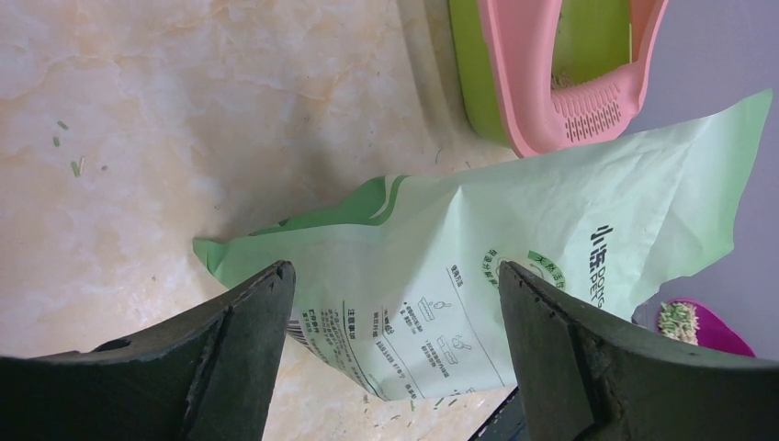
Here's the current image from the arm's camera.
Question: side-to-side offset of the light green printed plastic bag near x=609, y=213 from fingertips
No need to be exact. Don't use digits.
Answer: Right: one hundred six millimetres

Question: Tell me the sideways distance I'd have to cover to line up with the purple plastic scoop. No need to be exact. Don't use digits.
Answer: Right: two hundred forty-eight millimetres

Question: By how much should the gripper move forward to bring its tips level with the purple plastic scoop? No need to be exact. Don't use digits.
Answer: Forty-five millimetres

